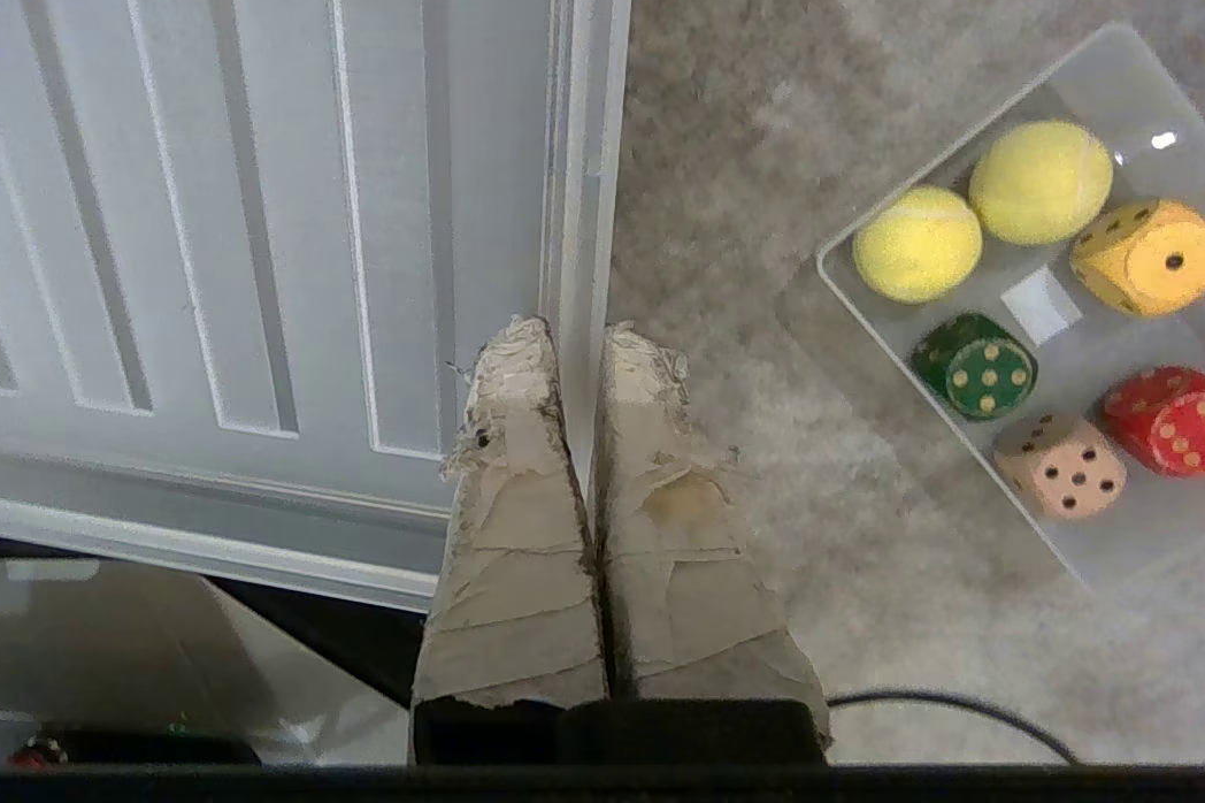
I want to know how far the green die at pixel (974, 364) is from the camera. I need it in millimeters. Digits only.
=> 420
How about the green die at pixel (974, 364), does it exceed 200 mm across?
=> No
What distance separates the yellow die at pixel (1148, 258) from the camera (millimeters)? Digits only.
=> 392
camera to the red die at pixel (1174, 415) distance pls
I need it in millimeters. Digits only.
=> 410
